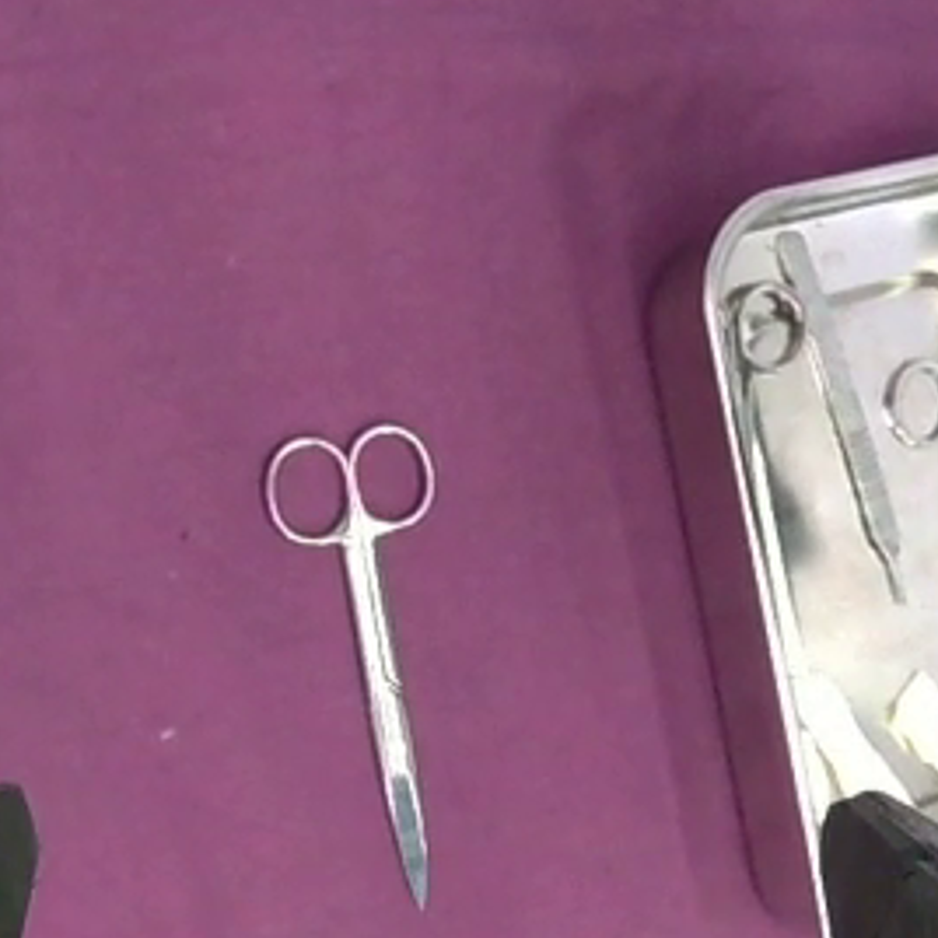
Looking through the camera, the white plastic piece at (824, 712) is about forty-four centimetres away.
